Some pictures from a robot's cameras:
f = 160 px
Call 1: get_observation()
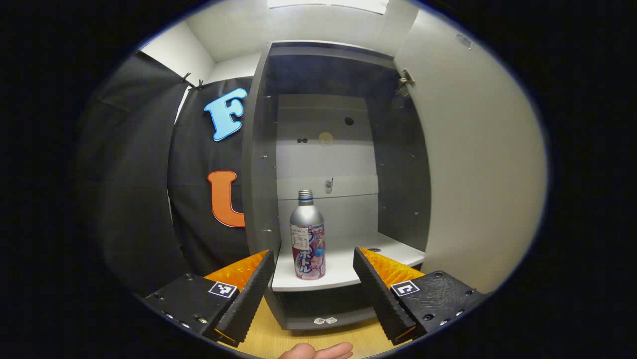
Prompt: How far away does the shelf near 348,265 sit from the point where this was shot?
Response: 30.3 cm

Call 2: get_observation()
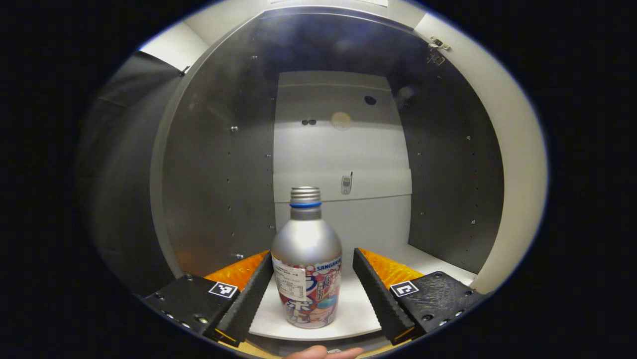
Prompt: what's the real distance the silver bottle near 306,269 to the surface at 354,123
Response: 37.0 cm

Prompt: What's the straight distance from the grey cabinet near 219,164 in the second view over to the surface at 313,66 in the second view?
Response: 43.5 cm

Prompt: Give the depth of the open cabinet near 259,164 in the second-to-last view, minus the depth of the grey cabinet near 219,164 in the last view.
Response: 11.9 cm

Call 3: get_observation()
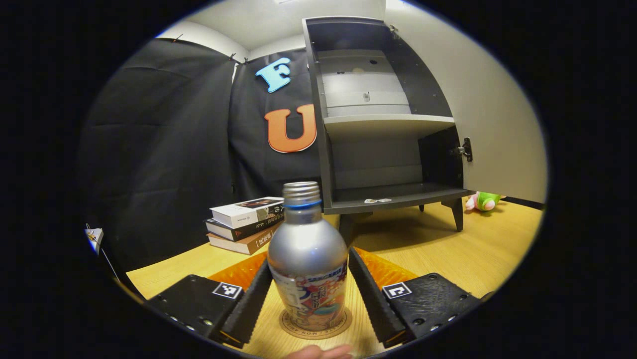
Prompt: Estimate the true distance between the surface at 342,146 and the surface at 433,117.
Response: 33.2 cm

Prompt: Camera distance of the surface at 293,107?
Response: 77.2 cm

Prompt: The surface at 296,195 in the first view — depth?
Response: 48.0 cm

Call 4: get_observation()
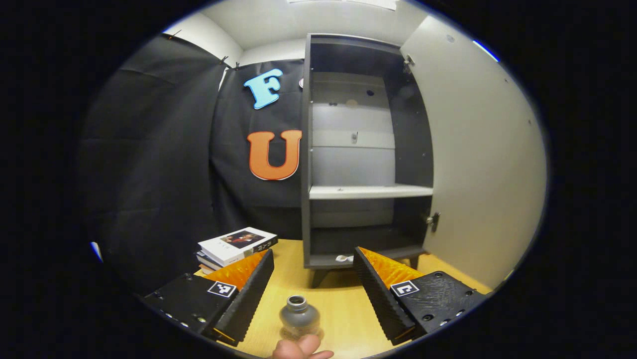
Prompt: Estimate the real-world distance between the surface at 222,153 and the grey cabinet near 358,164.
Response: 71.5 cm

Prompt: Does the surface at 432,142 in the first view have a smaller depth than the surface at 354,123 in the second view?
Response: yes

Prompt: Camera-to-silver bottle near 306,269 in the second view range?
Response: 10.3 cm

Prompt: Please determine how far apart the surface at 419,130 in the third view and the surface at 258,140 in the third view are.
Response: 75.3 cm

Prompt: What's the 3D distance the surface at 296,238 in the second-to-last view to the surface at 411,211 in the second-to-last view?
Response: 61.4 cm

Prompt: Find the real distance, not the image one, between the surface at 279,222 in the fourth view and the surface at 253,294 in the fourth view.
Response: 73.8 cm

